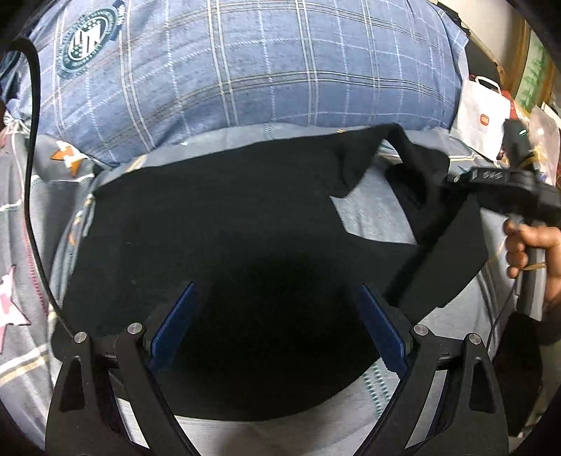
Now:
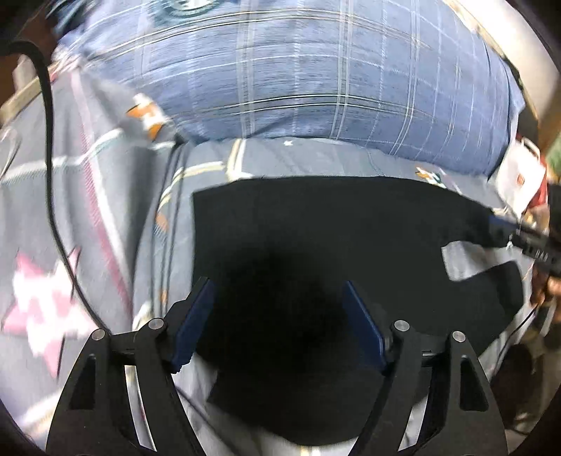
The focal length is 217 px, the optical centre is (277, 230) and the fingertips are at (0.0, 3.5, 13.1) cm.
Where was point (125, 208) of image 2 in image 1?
[42, 233]
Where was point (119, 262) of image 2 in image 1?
[38, 273]
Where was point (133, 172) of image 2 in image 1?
[49, 204]
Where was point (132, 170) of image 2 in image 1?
[48, 202]
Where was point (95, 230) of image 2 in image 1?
[26, 252]
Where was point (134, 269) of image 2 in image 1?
[49, 278]
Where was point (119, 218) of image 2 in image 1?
[38, 240]
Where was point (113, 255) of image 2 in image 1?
[34, 268]
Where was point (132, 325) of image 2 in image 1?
[46, 319]
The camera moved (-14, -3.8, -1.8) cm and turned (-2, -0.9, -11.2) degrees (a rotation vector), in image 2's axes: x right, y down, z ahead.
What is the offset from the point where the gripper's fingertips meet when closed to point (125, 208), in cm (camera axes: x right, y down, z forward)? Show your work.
Same point in image 1: (42, 233)
Lens distortion: too large to triangulate
Estimated depth ≈ 16.3 cm
Right of the camera ≈ -14.0 cm
Down from the camera ≈ -1.9 cm
Offset = (right, down, depth) - fingertips = (-14.0, -1.9, 16.3) - (0.0, 3.5, 13.1) = (-14.0, -5.4, 3.2) cm
Would the fingertips close on that exact spot? no
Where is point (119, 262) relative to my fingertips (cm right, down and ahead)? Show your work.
Same point in image 1: (38, 273)
Lens distortion: too large to triangulate
Estimated depth ≈ 14.7 cm
Right of the camera ≈ -13.4 cm
Down from the camera ≈ 2.7 cm
Offset = (right, down, depth) - fingertips = (-13.4, 2.7, 14.7) - (0.0, 3.5, 13.1) = (-13.4, -0.8, 1.6) cm
Would the fingertips close on that exact spot? no
